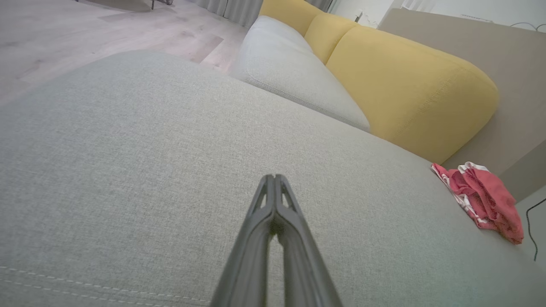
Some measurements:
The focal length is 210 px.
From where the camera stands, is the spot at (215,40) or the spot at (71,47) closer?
the spot at (71,47)
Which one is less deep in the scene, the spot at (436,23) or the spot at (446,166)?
the spot at (446,166)
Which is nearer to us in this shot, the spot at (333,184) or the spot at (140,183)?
the spot at (140,183)
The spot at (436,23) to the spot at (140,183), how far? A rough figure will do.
1661 mm
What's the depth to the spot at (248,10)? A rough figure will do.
3316 mm
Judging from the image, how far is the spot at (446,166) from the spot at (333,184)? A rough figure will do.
839 mm
